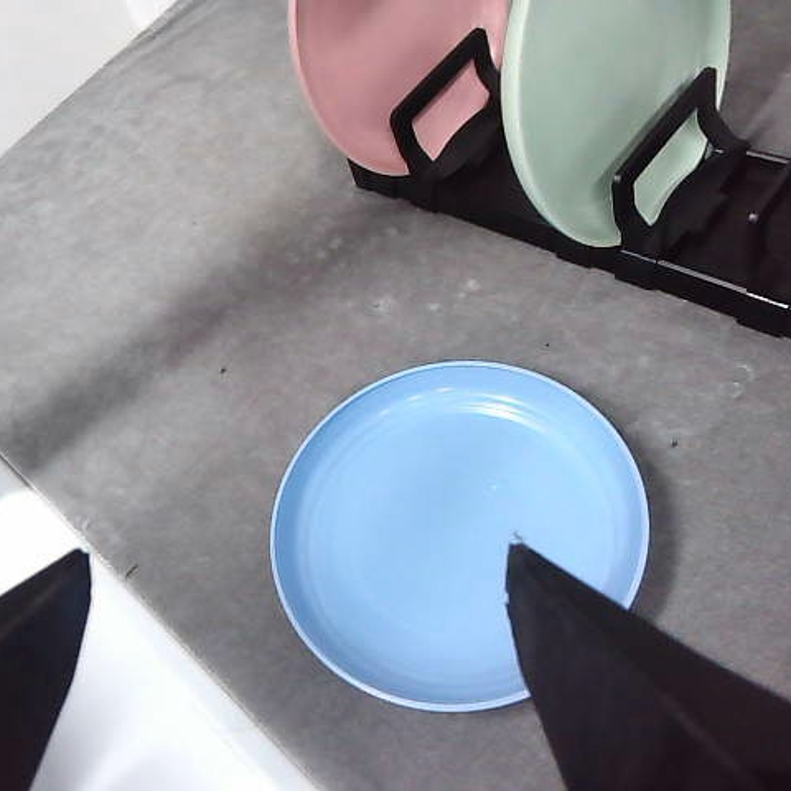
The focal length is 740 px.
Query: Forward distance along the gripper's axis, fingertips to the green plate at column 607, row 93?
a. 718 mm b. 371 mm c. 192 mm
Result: b. 371 mm
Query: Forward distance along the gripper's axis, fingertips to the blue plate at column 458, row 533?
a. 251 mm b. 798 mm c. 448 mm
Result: a. 251 mm
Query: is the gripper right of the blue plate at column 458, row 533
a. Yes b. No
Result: b. No
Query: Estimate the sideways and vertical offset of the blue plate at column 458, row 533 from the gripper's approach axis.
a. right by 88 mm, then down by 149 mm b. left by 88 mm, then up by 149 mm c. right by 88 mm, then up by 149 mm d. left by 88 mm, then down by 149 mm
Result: a. right by 88 mm, then down by 149 mm
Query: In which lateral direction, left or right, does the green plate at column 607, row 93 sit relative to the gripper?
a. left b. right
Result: b. right
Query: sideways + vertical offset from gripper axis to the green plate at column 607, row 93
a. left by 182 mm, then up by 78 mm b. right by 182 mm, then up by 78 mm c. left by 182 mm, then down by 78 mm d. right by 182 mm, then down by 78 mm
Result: b. right by 182 mm, then up by 78 mm
